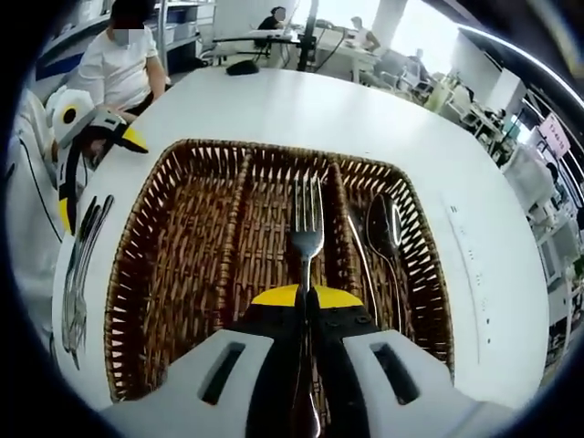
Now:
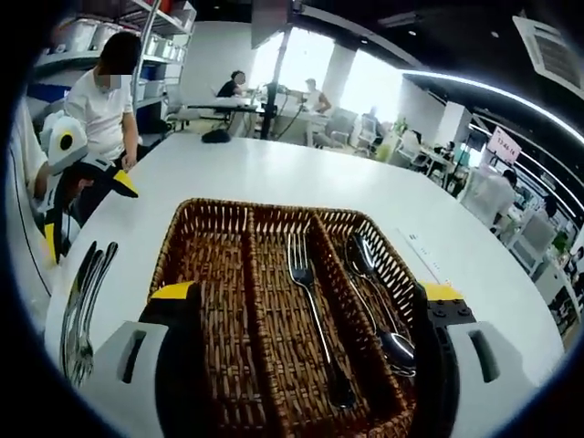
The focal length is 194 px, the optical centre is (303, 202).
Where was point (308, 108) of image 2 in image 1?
[355, 45]
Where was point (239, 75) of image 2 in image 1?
[279, 10]
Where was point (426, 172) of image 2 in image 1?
[474, 133]
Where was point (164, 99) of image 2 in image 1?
[198, 38]
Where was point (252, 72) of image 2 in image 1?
[295, 9]
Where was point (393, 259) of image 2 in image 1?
[425, 242]
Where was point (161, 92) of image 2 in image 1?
[193, 33]
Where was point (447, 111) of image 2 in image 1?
[502, 78]
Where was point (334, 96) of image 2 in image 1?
[384, 36]
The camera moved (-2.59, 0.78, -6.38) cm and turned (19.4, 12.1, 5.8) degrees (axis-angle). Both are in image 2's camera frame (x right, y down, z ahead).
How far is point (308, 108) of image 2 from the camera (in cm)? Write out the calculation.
In image 1: (355, 45)
Lens distortion: too large to triangulate
Estimated depth: about 212.8 cm
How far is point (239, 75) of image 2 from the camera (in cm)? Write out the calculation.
In image 1: (279, 10)
Lens distortion: too large to triangulate
Estimated depth: about 293.8 cm
